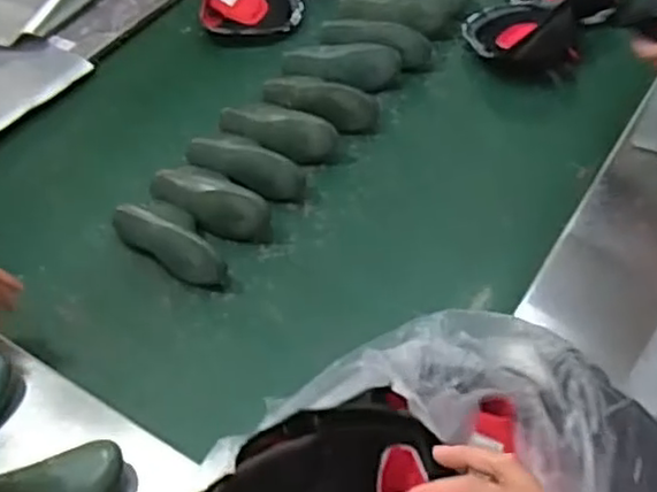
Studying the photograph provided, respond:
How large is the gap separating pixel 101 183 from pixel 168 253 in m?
0.212

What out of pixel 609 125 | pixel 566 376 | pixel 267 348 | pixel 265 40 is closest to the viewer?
pixel 566 376

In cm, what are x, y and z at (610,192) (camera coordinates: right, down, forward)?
(34.2, -6.5, 92.2)

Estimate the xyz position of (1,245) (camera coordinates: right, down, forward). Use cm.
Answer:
(-40.8, -0.1, 95.0)

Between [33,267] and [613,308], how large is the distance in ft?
2.233

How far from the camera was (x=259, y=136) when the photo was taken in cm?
104.7

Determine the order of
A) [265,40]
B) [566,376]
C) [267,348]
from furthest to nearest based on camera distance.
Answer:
[265,40], [267,348], [566,376]

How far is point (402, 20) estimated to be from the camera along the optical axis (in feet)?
3.855

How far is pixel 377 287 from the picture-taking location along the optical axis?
934mm

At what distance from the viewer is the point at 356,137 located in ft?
3.460

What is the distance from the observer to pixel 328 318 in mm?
882

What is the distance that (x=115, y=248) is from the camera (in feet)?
3.142

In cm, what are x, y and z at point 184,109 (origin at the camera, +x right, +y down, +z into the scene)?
(-21.6, -20.5, 114.4)

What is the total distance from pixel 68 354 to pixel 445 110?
1.988 ft

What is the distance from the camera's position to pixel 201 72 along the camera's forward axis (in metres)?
1.193

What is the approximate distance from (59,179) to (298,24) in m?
0.463

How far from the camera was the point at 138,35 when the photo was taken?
4.143 ft

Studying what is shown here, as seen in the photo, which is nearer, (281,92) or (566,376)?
(566,376)

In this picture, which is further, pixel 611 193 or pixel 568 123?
pixel 568 123

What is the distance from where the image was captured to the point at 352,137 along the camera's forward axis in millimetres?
1054

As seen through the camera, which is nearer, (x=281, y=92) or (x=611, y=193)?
(x=611, y=193)

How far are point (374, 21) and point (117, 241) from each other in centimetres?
51.6

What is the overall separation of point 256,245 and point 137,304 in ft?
0.528
